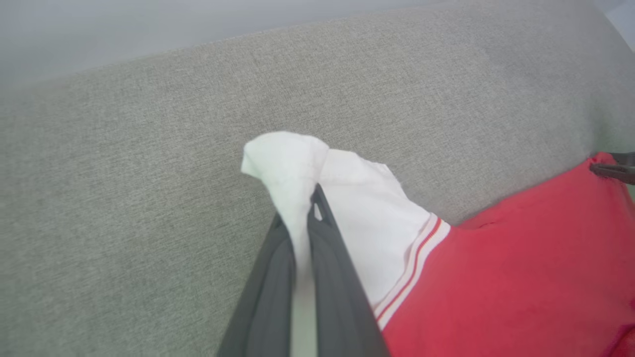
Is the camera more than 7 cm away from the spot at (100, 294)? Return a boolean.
True
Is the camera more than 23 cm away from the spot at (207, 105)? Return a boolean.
False
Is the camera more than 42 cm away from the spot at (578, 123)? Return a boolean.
False
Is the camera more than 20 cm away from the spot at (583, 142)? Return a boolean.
True
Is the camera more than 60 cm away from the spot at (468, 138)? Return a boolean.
False
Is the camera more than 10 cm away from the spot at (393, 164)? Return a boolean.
True
